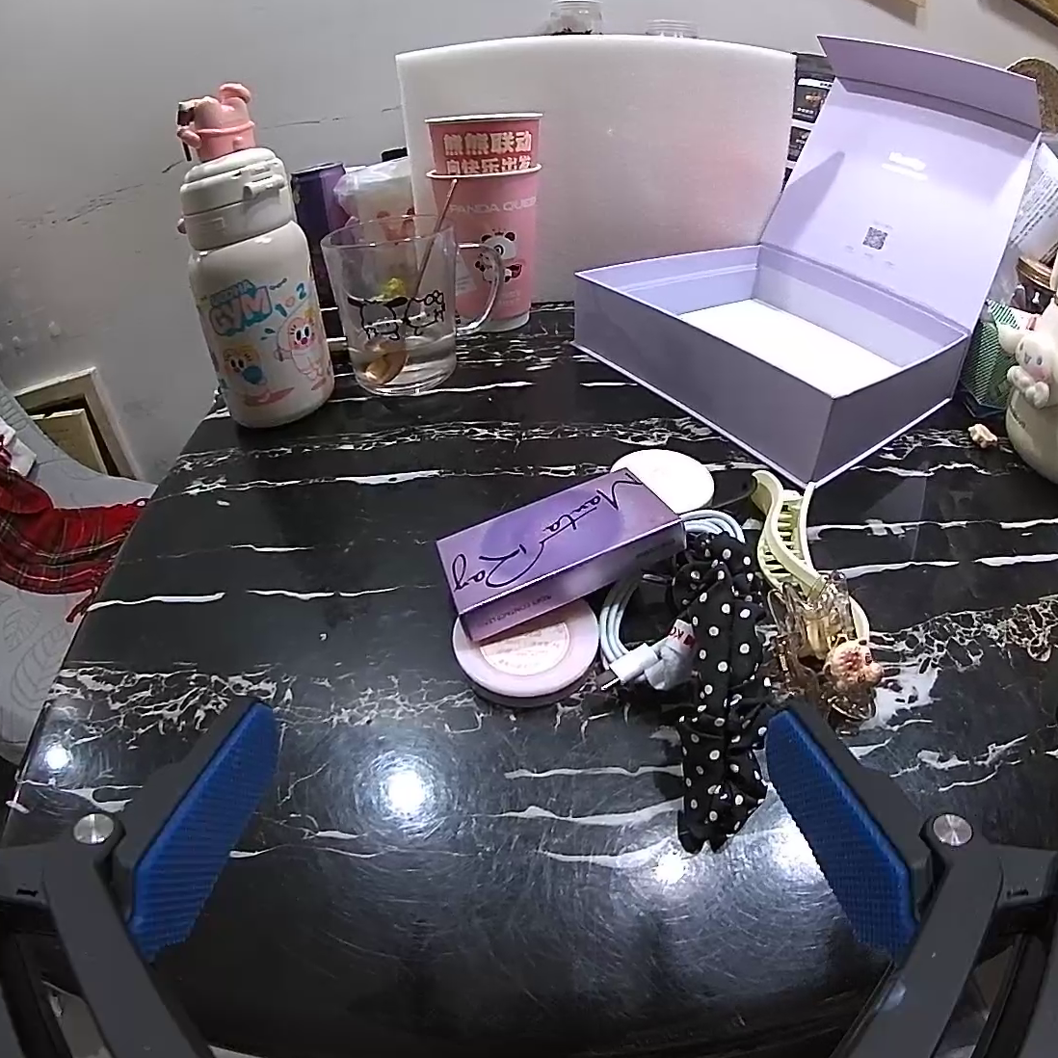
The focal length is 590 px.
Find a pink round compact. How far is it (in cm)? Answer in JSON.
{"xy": [538, 660], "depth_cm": 21.2}
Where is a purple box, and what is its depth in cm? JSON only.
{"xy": [543, 555], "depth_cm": 21.9}
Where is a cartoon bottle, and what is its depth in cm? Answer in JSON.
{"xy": [249, 268], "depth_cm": 29.4}
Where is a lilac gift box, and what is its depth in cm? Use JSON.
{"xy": [810, 342], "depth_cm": 43.0}
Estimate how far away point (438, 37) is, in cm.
50.6
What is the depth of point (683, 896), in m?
0.152
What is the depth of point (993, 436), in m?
0.317
